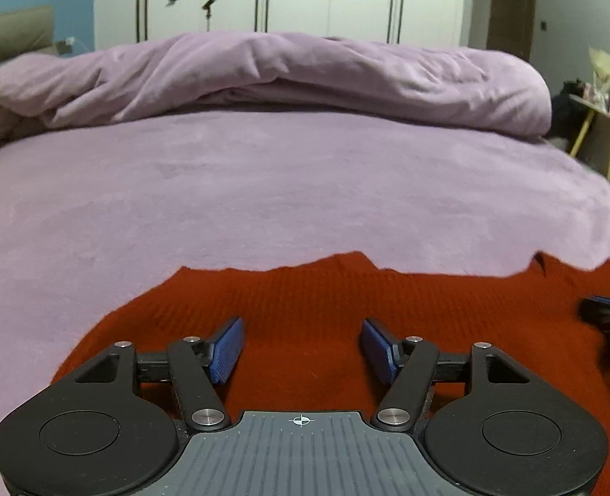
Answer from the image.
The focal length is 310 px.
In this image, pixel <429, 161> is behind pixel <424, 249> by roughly 6.0 inches.
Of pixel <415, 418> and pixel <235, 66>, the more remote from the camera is pixel <235, 66>.
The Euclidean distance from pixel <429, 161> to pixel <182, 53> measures 21.2 inches.
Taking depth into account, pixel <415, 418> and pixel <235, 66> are 24.7 inches apart.
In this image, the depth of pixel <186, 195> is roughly 11.1 inches.
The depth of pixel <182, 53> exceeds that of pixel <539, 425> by 19.2 inches.
